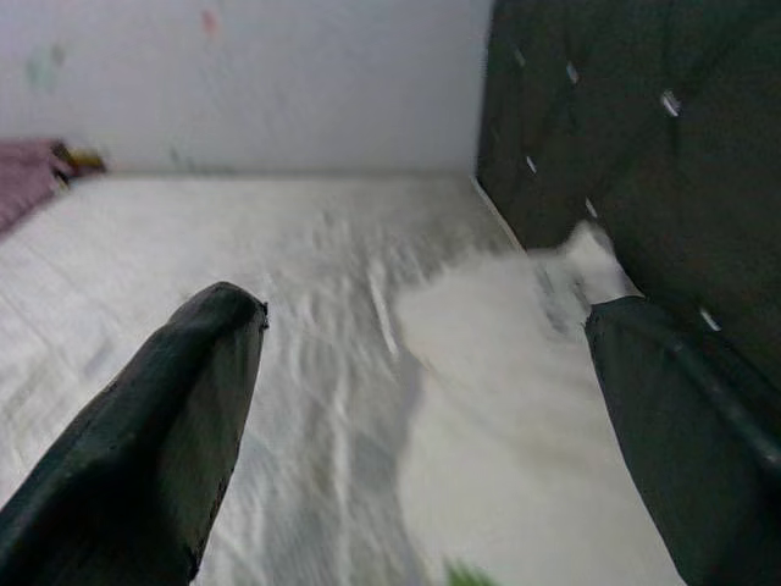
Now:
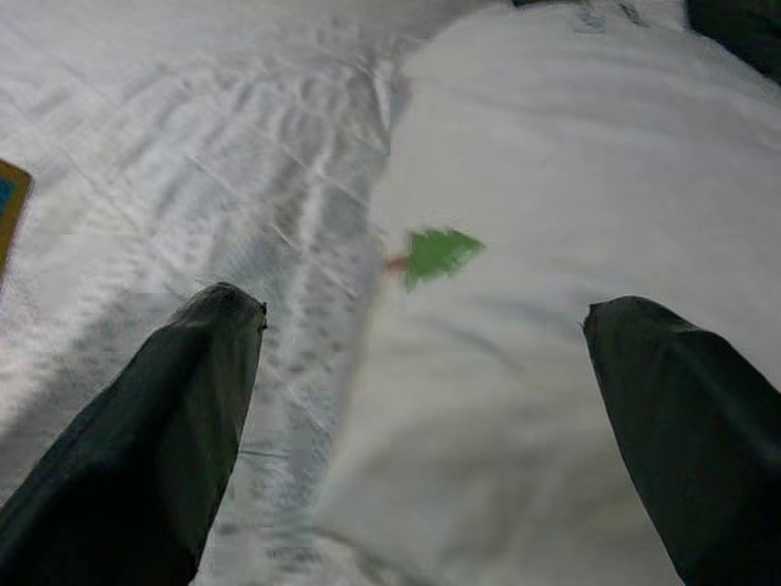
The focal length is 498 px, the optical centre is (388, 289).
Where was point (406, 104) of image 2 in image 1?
[420, 398]
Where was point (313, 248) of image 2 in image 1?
[350, 512]
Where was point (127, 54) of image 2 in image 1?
[154, 285]
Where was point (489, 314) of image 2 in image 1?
out of view
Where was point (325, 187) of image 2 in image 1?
[349, 434]
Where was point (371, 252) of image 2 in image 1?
[399, 509]
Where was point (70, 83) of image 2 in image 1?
[111, 330]
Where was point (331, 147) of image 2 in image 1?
[347, 383]
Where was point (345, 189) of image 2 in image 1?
[368, 435]
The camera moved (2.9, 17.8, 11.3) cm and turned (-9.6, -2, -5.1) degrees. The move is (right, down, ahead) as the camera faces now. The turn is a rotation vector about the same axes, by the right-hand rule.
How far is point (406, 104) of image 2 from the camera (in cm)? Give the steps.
Same point in image 1: (420, 398)
Lens distortion: small
Corrected for the turn = (420, 398) rotated by (9.6, 2, 5.1) degrees = (431, 316)
Disparity in y = 316 − 104 = 212 px
Pixels from centre = 316 − 289 = 27 px
Depth = (focal length × move down − pixels from centre × move ahead) ÷ disparity = (498 × 17.8 − 27 × 11.3) ÷ 212 = (8864.4 − 305.1) ÷ 212 = 8559.3 ÷ 212 = 40.4 cm
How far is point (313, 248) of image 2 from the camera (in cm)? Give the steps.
Same point in image 1: (350, 512)
Lens distortion: small
Corrected for the turn = (350, 512) rotated by (9.6, 2, 5.1) degrees = (354, 415)
Disparity in y = 415 − 248 = 167 px
Pixels from centre = 415 − 289 = 126 px
Depth = (focal length × move down − pixels from centre × move ahead) ÷ disparity = (498 × 17.8 − 126 × 11.3) ÷ 167 = (8864.4 − 1423.8) ÷ 167 = 7440.6 ÷ 167 = 44.6 cm
